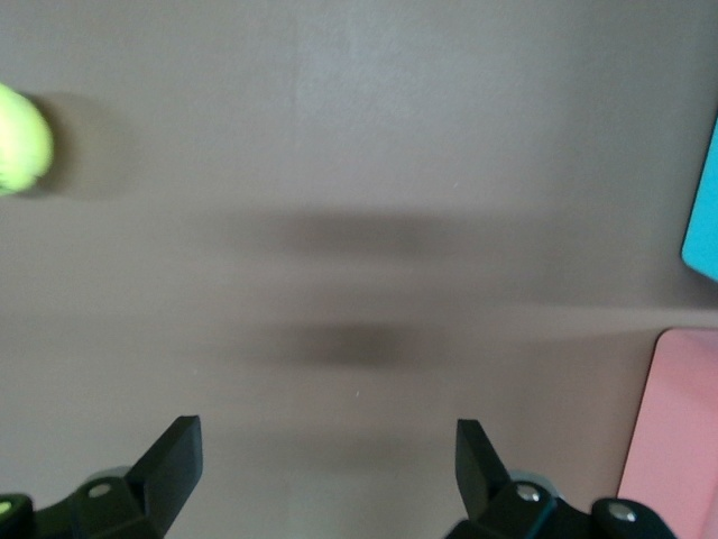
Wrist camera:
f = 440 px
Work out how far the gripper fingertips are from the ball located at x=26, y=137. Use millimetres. Around 254 millimetres, I'd say.
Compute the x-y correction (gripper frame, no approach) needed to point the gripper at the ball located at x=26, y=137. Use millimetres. Move the gripper 189 millimetres to the left and 128 millimetres up.
